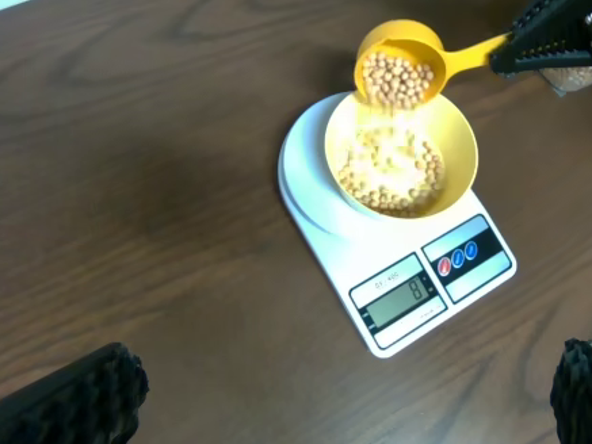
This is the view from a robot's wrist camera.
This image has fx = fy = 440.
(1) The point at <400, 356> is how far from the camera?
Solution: I'd estimate 35.7 cm.
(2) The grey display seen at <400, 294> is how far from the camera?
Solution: I'd estimate 35.6 cm.
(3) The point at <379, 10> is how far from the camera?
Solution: I'd estimate 47.7 cm.
